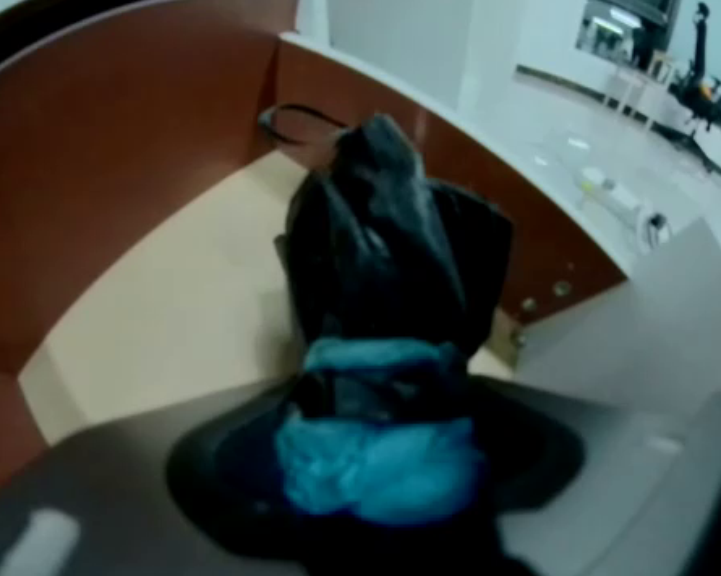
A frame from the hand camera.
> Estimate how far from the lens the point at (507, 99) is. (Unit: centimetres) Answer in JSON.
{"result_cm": 73.5}
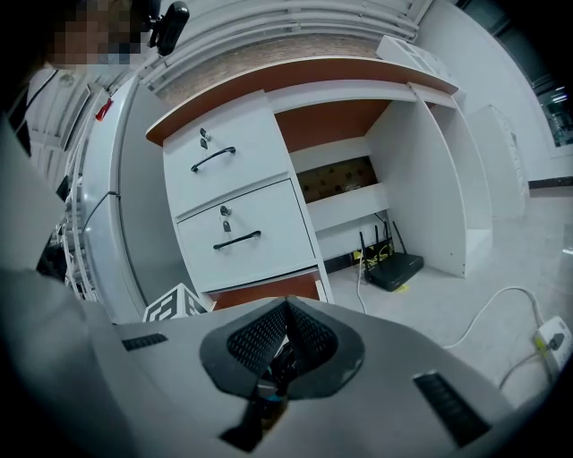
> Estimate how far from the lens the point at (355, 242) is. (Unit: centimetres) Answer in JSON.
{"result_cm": 75.5}
